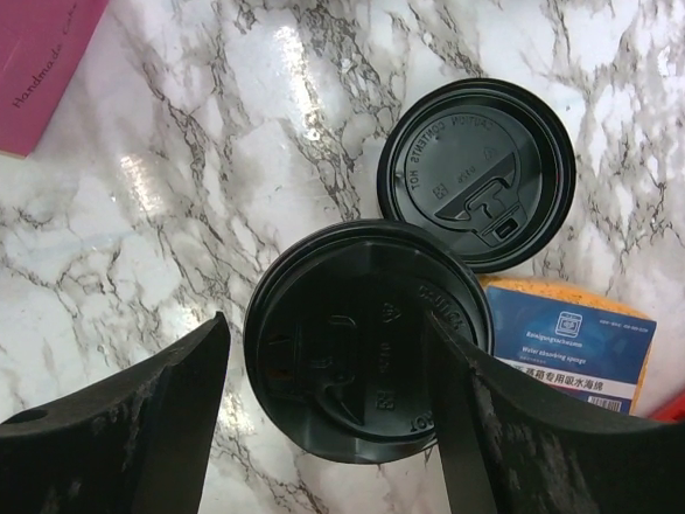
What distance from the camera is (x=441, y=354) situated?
121 mm

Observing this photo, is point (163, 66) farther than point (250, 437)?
No

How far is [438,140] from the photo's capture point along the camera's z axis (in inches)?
9.16

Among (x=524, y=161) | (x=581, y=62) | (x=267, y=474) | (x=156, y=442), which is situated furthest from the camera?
(x=267, y=474)

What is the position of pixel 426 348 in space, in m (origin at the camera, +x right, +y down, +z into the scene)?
(0.026, 0.029, 0.143)

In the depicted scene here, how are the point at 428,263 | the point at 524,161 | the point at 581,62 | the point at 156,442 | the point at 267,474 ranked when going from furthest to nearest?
the point at 267,474 → the point at 581,62 → the point at 524,161 → the point at 428,263 → the point at 156,442

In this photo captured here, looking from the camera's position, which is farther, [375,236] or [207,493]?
[207,493]

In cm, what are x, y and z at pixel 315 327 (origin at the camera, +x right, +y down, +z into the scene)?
(-0.9, 2.4, 15.6)

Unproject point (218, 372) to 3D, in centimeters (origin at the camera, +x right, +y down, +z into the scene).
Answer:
(-3.7, 3.5, 13.7)

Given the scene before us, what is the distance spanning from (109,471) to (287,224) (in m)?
0.200

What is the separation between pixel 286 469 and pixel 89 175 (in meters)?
0.212

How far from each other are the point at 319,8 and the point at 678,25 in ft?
0.661

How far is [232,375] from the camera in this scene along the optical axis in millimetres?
277

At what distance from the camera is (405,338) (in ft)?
0.515

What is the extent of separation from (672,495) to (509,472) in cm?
3.4

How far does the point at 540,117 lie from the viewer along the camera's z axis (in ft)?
0.730

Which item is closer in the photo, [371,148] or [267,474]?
[371,148]

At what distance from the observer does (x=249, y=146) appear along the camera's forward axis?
258 millimetres

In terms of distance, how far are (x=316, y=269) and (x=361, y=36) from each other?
159mm

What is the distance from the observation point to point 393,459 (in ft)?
0.531

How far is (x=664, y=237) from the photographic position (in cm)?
27.5

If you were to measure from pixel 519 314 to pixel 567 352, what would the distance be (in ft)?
0.115

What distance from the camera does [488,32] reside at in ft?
0.833
